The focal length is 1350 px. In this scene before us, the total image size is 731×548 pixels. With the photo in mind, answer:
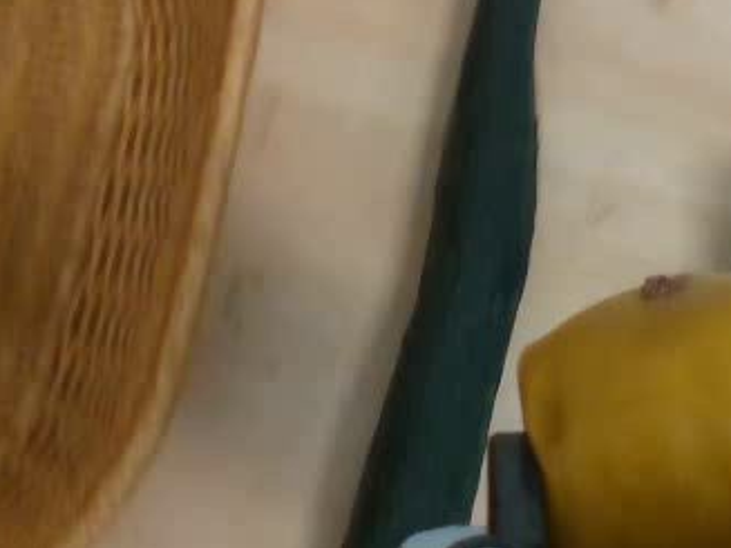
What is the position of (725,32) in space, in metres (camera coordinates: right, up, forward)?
(0.134, 0.090, 0.502)

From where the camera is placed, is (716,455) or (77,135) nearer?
(716,455)

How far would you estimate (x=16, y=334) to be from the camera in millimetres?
456

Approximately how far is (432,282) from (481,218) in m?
0.027

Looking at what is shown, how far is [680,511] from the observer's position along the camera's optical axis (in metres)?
0.168

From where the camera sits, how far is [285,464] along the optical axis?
1.497 feet

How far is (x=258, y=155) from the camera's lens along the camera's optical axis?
1.571 ft

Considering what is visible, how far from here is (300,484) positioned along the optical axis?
0.455 m

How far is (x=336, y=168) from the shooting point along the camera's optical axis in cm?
48.0

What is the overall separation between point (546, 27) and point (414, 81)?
53mm

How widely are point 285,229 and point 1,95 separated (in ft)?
0.341

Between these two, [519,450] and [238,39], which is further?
[238,39]

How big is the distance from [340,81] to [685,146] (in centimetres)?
12.7

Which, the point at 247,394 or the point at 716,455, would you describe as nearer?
the point at 716,455

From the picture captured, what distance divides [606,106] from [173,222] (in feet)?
0.534

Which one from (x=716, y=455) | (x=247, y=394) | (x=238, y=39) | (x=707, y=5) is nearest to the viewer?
(x=716, y=455)

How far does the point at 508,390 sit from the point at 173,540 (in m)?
0.123

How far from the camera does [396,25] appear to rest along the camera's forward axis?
0.493 m

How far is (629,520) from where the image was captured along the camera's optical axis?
0.169 metres

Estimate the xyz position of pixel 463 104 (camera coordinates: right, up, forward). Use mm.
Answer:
(34, 59, 470)

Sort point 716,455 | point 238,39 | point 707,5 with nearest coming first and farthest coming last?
point 716,455 < point 238,39 < point 707,5

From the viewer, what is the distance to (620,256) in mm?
481

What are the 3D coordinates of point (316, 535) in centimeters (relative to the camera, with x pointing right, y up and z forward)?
(-1.7, -8.8, 45.1)
